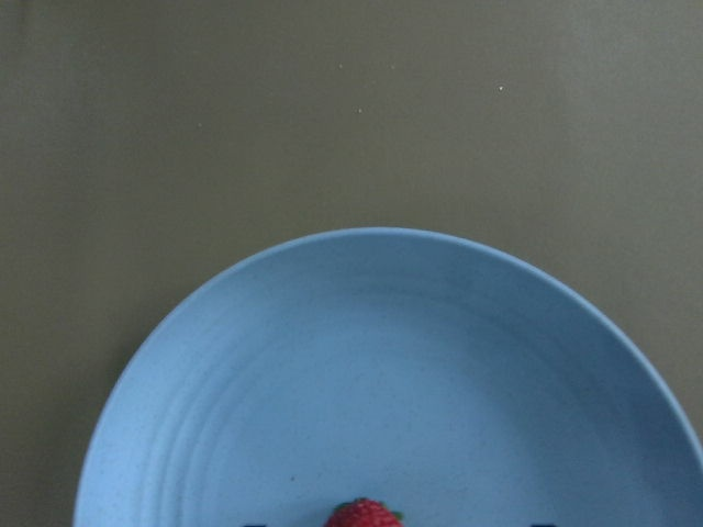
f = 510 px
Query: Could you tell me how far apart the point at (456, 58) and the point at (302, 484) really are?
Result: 18.7 centimeters
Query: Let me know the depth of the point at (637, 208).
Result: 19.7 centimeters
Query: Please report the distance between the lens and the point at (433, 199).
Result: 21.2 centimeters
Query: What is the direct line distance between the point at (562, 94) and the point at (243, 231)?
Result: 14.7 centimeters
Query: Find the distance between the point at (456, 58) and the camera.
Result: 21.9 centimeters
